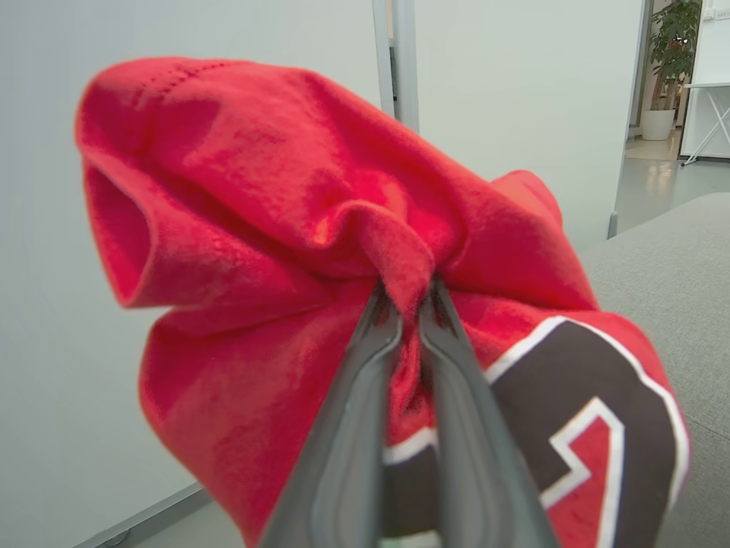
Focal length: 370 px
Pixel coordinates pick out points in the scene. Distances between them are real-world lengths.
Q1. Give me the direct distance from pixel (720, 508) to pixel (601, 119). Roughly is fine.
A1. 1023 millimetres

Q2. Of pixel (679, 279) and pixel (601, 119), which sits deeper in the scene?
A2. pixel (601, 119)

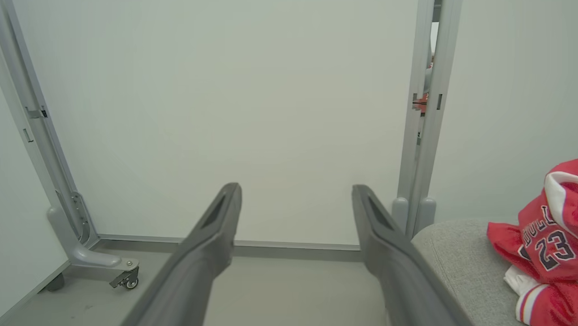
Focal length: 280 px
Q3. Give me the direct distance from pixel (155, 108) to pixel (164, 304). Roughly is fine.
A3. 717 millimetres

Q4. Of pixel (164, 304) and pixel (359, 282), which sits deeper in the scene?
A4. pixel (359, 282)

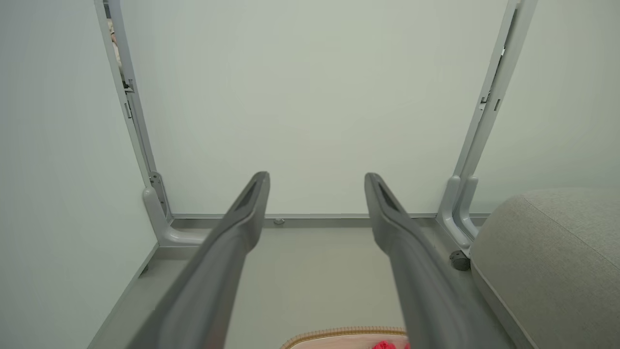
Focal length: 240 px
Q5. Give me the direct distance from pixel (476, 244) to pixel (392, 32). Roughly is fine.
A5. 577 millimetres

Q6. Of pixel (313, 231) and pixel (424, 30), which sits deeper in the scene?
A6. pixel (313, 231)

